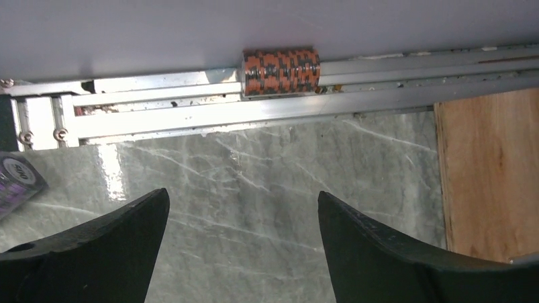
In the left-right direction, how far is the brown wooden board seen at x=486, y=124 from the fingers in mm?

239mm to the right, more or less.

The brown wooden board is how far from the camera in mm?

I'd say 288mm.

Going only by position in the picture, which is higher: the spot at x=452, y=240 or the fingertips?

In the picture, the fingertips appear higher than the spot at x=452, y=240.

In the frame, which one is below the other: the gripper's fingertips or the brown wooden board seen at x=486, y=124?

In the frame, the gripper's fingertips are below the brown wooden board seen at x=486, y=124.

